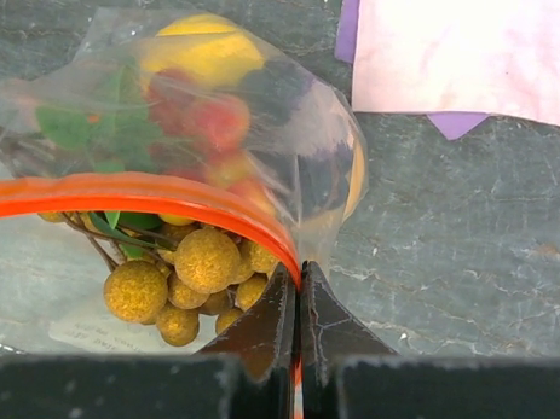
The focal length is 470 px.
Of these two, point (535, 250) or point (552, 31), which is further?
point (535, 250)

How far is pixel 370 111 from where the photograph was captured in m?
0.355

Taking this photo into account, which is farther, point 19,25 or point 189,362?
point 19,25

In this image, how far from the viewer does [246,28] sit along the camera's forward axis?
34.4cm

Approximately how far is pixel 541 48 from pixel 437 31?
0.265 feet

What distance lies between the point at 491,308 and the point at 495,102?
17.1cm

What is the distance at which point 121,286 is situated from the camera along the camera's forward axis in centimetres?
20.5

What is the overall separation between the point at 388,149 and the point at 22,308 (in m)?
0.309

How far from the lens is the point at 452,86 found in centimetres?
34.7

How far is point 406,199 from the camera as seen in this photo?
370mm

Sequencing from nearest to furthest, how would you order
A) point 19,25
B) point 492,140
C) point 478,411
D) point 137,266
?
point 478,411 < point 137,266 < point 19,25 < point 492,140

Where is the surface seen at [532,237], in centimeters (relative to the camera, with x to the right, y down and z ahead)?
(21.0, 2.3, 38.0)

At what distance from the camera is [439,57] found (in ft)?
1.134

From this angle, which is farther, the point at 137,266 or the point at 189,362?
the point at 137,266

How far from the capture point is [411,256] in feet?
1.241

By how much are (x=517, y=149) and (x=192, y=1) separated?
0.272 m

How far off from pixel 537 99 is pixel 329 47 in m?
0.164

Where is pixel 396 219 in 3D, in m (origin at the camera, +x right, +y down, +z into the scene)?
(0.093, 0.008, 0.373)

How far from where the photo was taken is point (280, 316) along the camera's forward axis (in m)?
0.098

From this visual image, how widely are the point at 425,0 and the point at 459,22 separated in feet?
0.098

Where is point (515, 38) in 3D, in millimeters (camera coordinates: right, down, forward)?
(176, -128, 342)

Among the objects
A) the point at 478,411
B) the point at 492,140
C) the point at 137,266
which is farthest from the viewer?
the point at 492,140

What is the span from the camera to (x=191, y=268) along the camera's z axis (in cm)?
18.9
